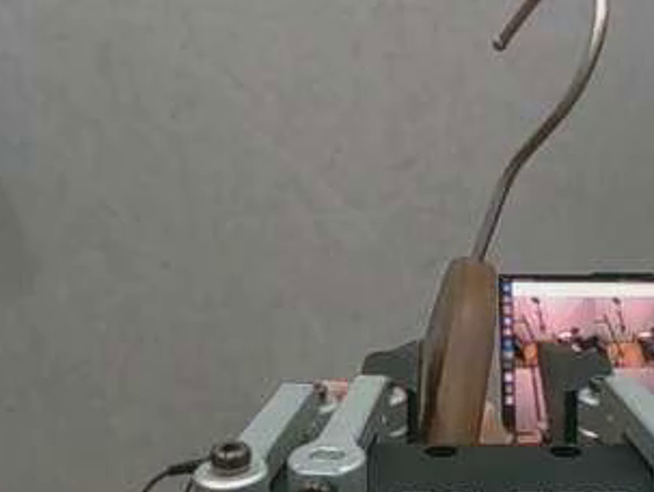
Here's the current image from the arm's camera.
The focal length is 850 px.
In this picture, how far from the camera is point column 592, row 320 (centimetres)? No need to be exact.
110
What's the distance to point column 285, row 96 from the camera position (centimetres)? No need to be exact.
131
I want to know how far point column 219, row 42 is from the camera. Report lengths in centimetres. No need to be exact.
131
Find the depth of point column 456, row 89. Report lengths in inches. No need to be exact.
50
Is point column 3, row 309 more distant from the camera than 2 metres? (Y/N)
N
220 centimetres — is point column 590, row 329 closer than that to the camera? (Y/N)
Y
